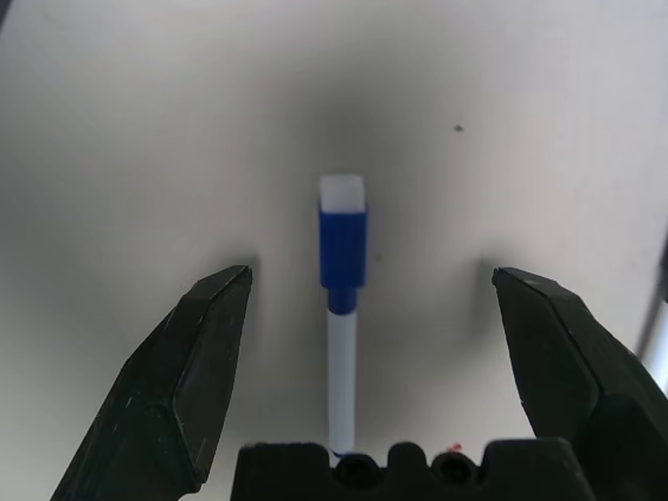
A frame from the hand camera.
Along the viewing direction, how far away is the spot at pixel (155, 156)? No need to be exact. 0.12 m
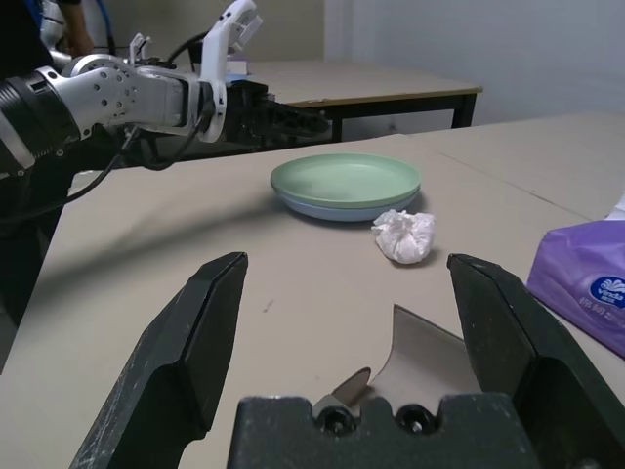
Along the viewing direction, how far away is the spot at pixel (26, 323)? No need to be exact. 0.29 m
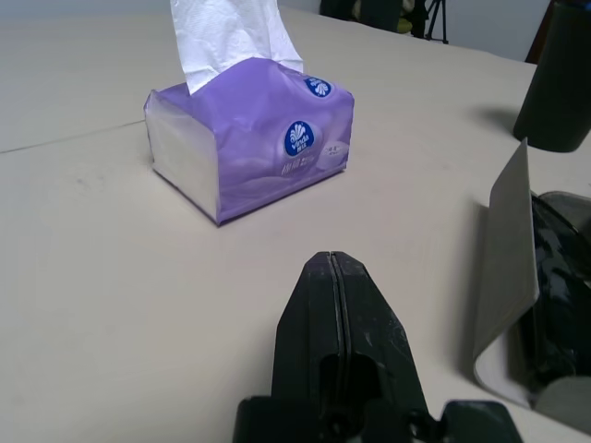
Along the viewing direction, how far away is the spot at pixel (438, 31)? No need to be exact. 2.17 m
